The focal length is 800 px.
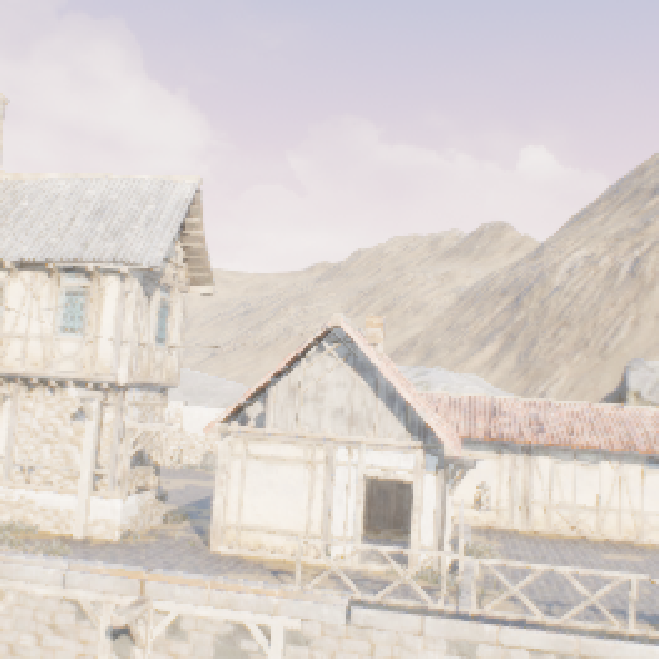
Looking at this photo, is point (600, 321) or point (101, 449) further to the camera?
point (600, 321)

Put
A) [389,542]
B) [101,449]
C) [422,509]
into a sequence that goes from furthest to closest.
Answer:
[389,542] > [101,449] > [422,509]

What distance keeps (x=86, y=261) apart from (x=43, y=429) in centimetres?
472

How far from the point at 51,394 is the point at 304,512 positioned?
7572mm

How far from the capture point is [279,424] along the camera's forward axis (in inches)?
798

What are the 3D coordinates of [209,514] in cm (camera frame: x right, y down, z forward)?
(-392, 589, 2597)

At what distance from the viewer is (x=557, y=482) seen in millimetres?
27972

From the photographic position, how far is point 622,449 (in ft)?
88.2

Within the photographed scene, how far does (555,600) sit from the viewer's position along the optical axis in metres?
18.2

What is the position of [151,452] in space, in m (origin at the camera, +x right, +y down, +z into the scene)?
(-5.21, 3.51, 23.30)

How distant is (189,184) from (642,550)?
1816 cm

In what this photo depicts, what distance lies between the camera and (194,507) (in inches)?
1074

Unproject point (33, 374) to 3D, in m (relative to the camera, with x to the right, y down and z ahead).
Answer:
(-7.84, 1.15, 21.01)

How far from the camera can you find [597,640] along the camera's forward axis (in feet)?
50.3

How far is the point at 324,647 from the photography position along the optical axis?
1620cm

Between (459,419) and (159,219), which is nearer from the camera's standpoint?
(159,219)

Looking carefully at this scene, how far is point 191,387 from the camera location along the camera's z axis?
150ft

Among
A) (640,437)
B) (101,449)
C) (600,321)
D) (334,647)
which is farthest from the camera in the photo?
(600,321)

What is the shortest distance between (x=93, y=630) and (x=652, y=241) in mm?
73146

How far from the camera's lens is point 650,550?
26.2 meters

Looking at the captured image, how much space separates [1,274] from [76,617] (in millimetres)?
9474

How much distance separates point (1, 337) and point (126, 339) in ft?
11.5

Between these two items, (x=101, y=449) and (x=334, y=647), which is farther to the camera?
(x=101, y=449)
